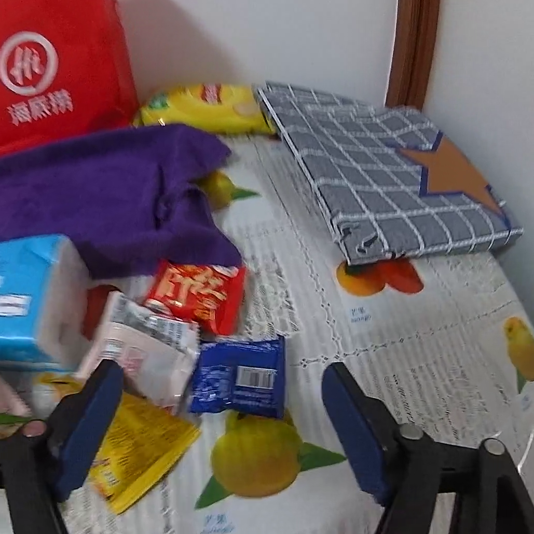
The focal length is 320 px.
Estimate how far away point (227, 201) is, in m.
0.299
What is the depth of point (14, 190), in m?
0.343
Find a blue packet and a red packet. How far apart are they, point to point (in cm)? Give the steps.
Blue packet: at (236, 374), depth: about 17.9 cm
Red packet: at (204, 295), depth: about 21.1 cm
Gap in the image plane: about 4.9 cm
Depth gap = 21.1 - 17.9 = 3.2 cm
Straight-line distance = sqrt(gap in the image plane^2 + depth gap^2) = sqrt(4.9^2 + 3.2^2) = 5.9 cm
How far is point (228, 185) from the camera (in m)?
0.313
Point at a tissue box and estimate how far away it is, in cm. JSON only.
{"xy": [2, 304], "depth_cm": 16.3}
